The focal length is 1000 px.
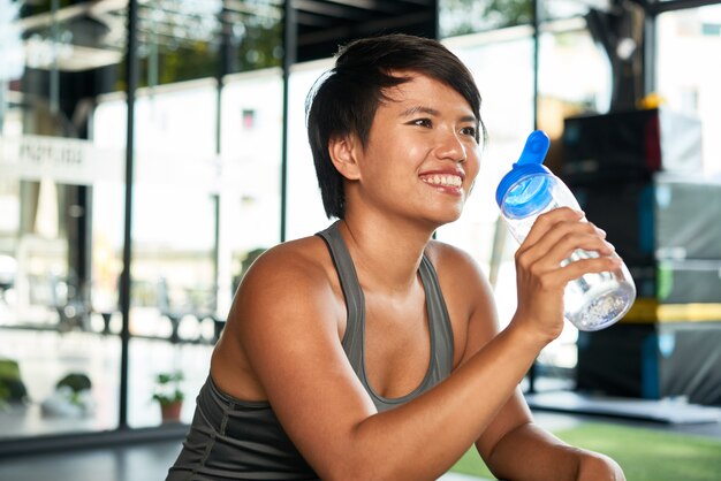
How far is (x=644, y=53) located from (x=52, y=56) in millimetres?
4348

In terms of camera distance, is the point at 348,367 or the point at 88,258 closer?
the point at 348,367

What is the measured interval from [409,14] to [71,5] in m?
2.39

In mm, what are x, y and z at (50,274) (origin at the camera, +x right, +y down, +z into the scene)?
(-1492, 163, 4816)

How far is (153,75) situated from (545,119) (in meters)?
3.11

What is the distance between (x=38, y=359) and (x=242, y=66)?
6.34 ft

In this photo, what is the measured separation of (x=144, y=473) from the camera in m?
4.23

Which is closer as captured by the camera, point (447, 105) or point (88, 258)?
point (447, 105)

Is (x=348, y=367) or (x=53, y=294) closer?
(x=348, y=367)

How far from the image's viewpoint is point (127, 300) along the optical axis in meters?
5.08

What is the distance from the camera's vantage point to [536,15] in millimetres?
7109

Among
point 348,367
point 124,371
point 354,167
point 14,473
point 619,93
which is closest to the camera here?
point 348,367

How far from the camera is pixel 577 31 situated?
24.3ft

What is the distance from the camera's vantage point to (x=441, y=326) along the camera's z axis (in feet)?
5.18

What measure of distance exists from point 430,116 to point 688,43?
6.22 m

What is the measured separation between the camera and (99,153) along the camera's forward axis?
4992 millimetres

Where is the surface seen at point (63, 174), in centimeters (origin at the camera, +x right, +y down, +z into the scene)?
(-143, -32, 484)

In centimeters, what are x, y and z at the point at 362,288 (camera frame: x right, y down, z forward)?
(0, 7, 152)

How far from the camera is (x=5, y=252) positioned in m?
4.71

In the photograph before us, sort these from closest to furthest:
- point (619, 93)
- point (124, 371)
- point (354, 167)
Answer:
point (354, 167) → point (124, 371) → point (619, 93)

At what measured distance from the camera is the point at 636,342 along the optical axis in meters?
6.54

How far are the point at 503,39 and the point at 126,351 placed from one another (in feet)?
11.7

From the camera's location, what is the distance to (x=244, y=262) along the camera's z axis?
18.0ft
